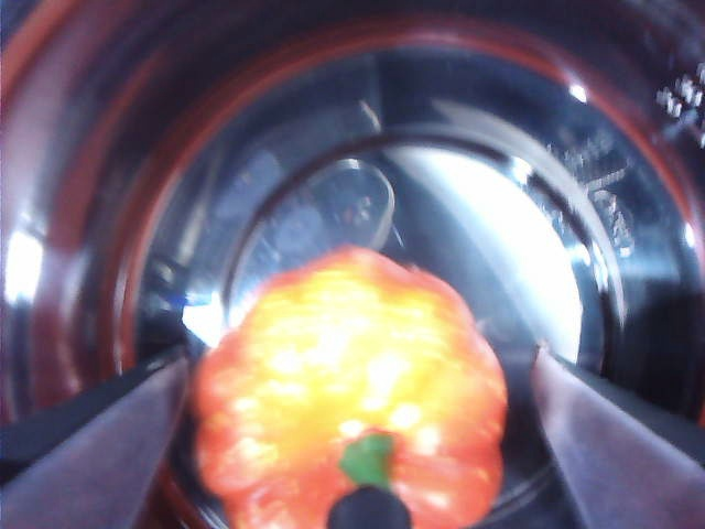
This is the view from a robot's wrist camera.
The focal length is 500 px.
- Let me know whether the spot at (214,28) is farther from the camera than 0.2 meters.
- No.
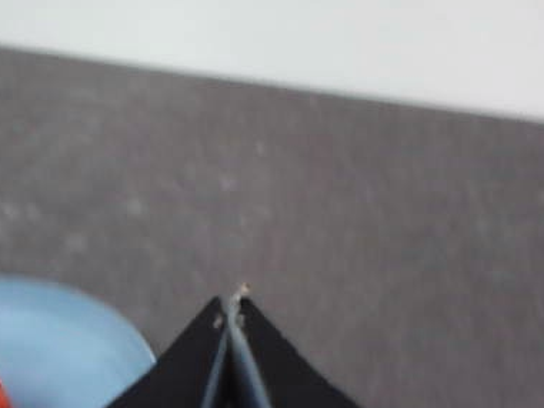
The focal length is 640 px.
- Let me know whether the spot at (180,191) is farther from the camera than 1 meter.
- No.
